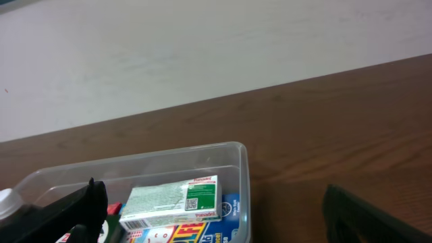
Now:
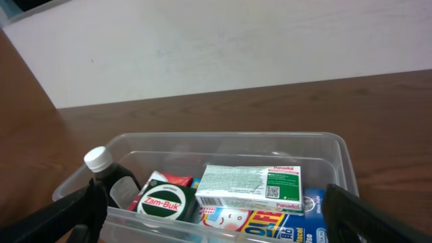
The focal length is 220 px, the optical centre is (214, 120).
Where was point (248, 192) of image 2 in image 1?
[169, 208]
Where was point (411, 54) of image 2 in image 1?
[310, 64]
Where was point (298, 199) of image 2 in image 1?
[213, 206]
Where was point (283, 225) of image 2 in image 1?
[204, 234]
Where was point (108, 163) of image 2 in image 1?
[16, 206]
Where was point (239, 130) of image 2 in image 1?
[172, 147]
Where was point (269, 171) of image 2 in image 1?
[190, 184]
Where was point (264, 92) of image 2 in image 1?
[197, 107]
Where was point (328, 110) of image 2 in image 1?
[251, 118]
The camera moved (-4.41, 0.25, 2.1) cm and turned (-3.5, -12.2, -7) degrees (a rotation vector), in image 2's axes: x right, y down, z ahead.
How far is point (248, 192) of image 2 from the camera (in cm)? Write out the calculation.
In image 1: (169, 208)
Lens distortion: small
Without the rotation = (169, 208) rotated by (3.5, 12.2, 7) degrees = (208, 188)
Shift in x = 208 - 248 = -40 px
Pixels from centre = 208 - 214 = -6 px
Depth = (focal length * move right - pixels from centre * move ahead) / shift = (220 * (-4.41) - (-6) * 2.1) / (-40) = (-970.2 - (-12.6)) / (-40) = -957.6 / (-40) = 23.9 cm
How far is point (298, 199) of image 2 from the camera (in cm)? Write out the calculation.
In image 1: (213, 206)
Lens distortion: small
Without the rotation = (213, 206) rotated by (3.5, 12.2, 7) degrees = (250, 194)
Shift in x = 250 - 298 = -48 px
Pixels from centre = 250 - 214 = 36 px
Depth = (focal length * move right - pixels from centre * move ahead) / shift = (220 * (-4.41) - 36 * 2.1) / (-48) = (-970.2 - 75.6) / (-48) = -1045.8 / (-48) = 21.8 cm
